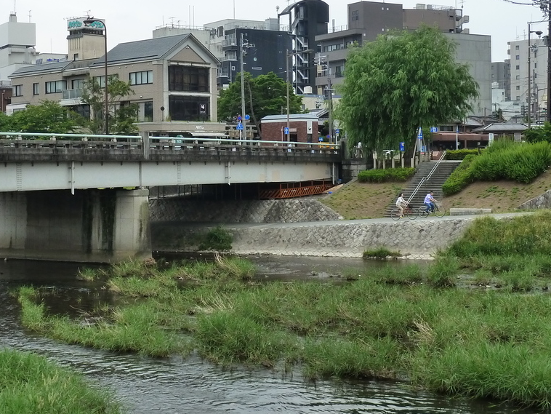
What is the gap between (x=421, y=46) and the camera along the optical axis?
62.8 metres

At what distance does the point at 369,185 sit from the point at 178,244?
15.0 m

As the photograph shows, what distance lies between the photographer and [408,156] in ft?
214

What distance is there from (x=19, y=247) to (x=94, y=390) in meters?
35.8

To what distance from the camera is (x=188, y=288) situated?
34712 mm

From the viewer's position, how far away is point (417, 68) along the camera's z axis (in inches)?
2436

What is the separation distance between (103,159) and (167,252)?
11.6m

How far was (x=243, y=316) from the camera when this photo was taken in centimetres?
2603

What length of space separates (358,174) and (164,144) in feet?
56.6

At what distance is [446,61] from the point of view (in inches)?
2478

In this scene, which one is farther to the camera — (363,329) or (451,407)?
(363,329)

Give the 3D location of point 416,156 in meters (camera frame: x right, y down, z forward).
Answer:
(11.11, -4.02, 66.00)

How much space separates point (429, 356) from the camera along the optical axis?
20994mm

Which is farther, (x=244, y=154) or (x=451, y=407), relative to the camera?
(x=244, y=154)

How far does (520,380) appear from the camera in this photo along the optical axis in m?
18.6

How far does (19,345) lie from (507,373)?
46.2 feet

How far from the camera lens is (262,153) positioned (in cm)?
5914

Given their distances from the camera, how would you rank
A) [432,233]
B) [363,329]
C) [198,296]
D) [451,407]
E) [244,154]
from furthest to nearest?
[244,154], [432,233], [198,296], [363,329], [451,407]

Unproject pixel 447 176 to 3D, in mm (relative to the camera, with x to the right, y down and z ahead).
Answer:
(12037, -2161, 59001)

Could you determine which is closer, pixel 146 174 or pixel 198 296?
pixel 198 296

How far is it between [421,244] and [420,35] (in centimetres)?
2374

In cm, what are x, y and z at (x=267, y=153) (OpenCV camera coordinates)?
(-55, -386, 5972)

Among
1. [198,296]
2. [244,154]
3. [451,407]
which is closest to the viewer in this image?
[451,407]
